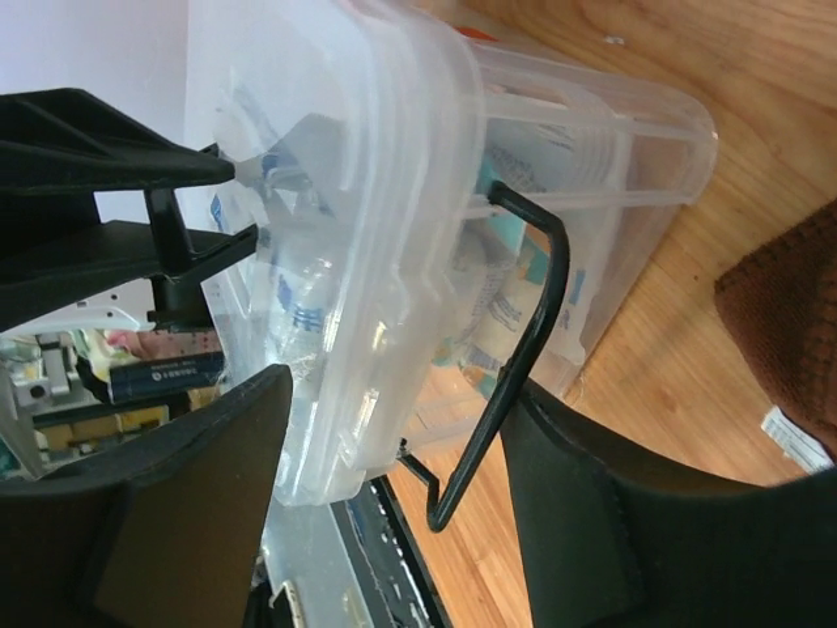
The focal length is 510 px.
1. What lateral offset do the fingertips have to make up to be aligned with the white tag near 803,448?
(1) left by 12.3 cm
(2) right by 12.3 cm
2
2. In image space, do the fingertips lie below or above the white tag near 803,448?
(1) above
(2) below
1
